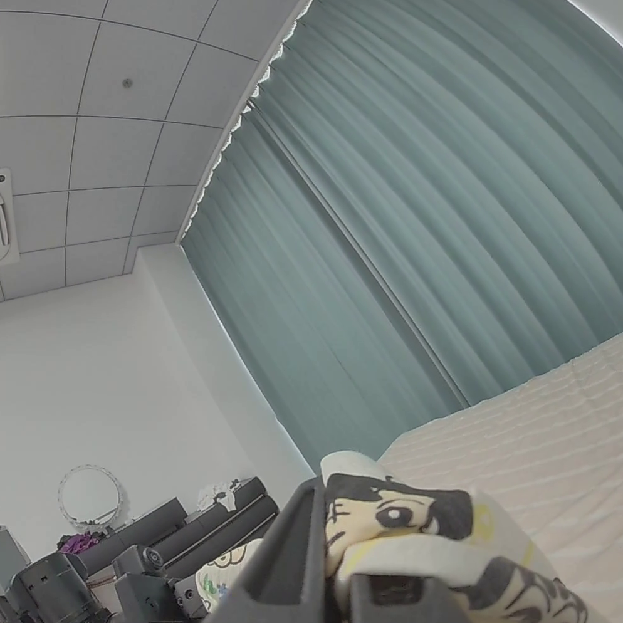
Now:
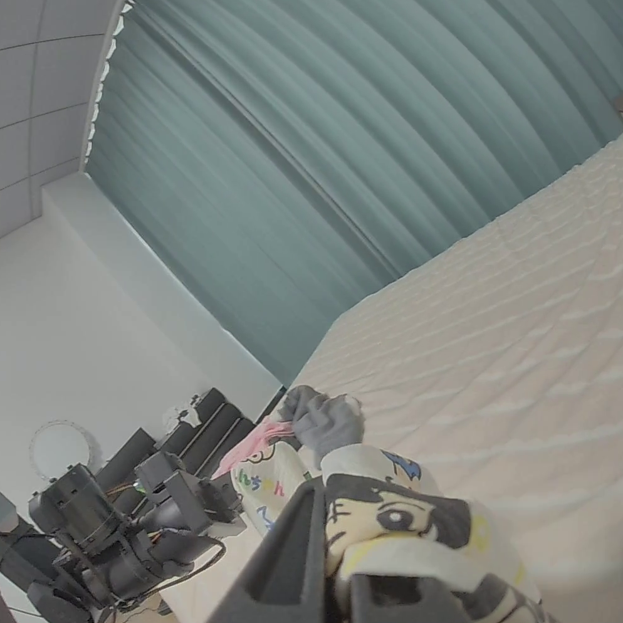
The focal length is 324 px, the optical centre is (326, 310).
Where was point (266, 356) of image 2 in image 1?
[315, 458]
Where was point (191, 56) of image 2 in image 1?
[300, 167]
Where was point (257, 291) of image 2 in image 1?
[321, 393]
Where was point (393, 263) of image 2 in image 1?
[463, 392]
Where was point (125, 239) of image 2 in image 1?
[204, 316]
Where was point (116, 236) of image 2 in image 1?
[196, 311]
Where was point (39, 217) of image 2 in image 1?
[130, 274]
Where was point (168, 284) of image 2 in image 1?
[235, 367]
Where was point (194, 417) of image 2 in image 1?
[231, 501]
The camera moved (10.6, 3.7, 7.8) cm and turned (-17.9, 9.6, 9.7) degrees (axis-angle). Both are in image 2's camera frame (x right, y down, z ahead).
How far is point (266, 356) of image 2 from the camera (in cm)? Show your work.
Same point in image 1: (315, 458)
Lens distortion: too large to triangulate
Depth by eye: about 278.0 cm
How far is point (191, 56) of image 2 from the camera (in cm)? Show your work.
Same point in image 1: (300, 167)
Lens distortion: too large to triangulate
Depth by eye: about 148.8 cm
